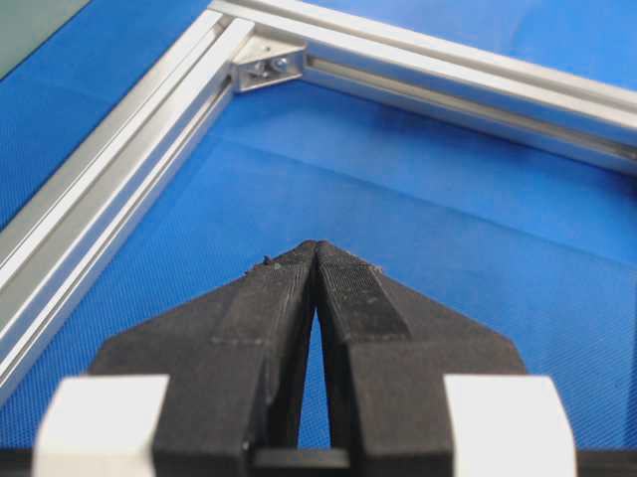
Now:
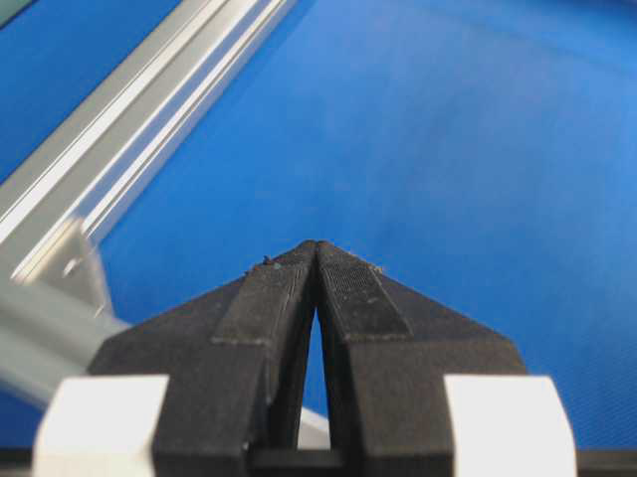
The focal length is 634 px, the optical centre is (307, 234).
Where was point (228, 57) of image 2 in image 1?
[91, 254]
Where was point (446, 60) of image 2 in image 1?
[345, 233]
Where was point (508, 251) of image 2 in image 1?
out of view
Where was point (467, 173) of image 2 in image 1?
hidden
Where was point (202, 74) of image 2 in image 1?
[55, 285]
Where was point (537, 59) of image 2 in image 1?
[446, 225]
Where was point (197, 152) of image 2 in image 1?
[52, 378]
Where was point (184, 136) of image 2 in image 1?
[37, 359]
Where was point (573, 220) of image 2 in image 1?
hidden
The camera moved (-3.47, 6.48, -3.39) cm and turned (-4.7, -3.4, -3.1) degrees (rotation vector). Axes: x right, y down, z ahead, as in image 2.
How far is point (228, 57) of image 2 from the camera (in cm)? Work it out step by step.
Same point in image 1: (91, 254)
Lens distortion: small
Corrected for the turn = (91, 254) rotated by (4.7, 3.4, 3.1) degrees = (133, 192)
Disparity in y = 192 − 57 = 135 px
Pixels from centre = 192 − 234 = -42 px
Depth = (focal length × move down − pixels from centre × move ahead) ÷ disparity = (634 × 6.48 − (-42) × (-3.39)) ÷ 135 = (4108.32 − 142.38) ÷ 135 = 3965.94 ÷ 135 = 29.4 cm
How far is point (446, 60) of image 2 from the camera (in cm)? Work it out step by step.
Same point in image 1: (345, 233)
Lens distortion: small
Corrected for the turn = (345, 233) rotated by (4.7, 3.4, 3.1) degrees = (385, 184)
Disparity in y = 184 − 60 = 124 px
Pixels from centre = 184 − 234 = -50 px
Depth = (focal length × move down − pixels from centre × move ahead) ÷ disparity = (634 × 6.48 − (-50) × (-3.39)) ÷ 124 = (4108.32 − 169.5) ÷ 124 = 3938.82 ÷ 124 = 31.8 cm
